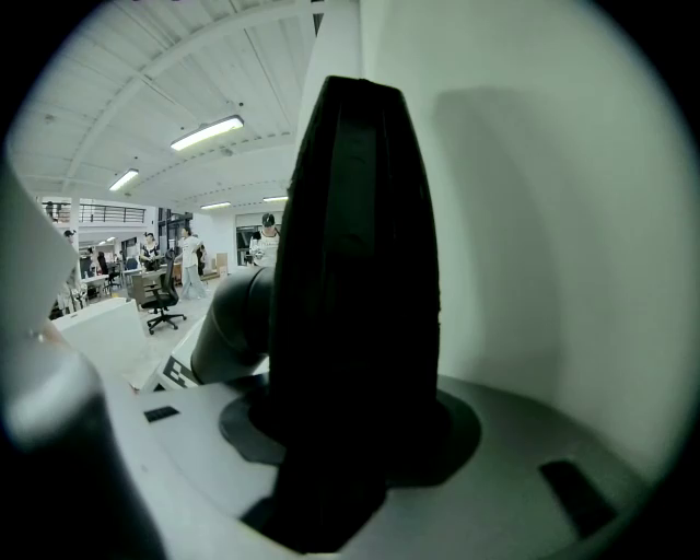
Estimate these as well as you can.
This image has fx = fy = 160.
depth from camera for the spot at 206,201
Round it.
426 cm.
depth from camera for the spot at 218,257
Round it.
520 cm.
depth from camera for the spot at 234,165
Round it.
274 cm.
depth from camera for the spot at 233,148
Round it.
204 cm.
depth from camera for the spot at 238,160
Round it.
257 cm.
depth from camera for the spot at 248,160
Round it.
264 cm.
